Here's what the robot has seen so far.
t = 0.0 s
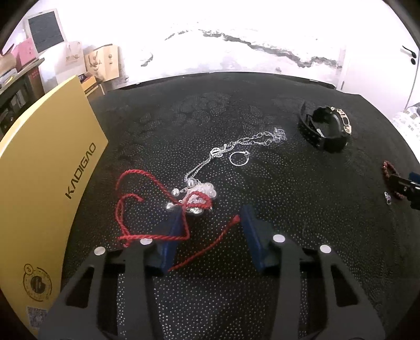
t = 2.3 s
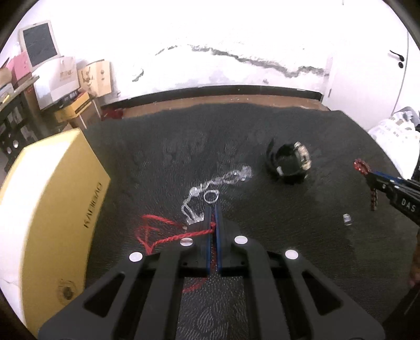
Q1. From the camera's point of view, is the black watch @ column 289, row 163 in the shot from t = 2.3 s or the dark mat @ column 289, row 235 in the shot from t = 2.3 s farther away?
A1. The black watch.

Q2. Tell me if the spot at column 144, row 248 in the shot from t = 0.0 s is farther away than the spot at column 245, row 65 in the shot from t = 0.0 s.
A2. No.

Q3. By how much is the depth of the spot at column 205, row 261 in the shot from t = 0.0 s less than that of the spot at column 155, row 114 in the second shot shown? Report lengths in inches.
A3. 10.8 inches.

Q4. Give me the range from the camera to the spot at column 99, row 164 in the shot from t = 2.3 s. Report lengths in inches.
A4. 8.1 inches.

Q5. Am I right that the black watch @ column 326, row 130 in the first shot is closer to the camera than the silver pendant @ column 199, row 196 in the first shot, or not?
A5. No.

